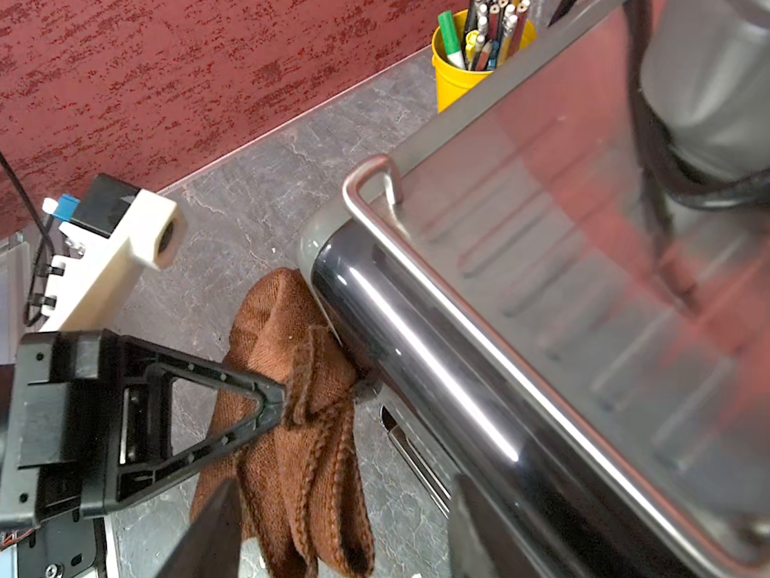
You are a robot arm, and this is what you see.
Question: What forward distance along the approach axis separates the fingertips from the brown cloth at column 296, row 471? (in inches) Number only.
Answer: 3.0

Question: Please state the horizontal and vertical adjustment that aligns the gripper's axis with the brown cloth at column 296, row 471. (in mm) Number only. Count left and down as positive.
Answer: (+18, +83)

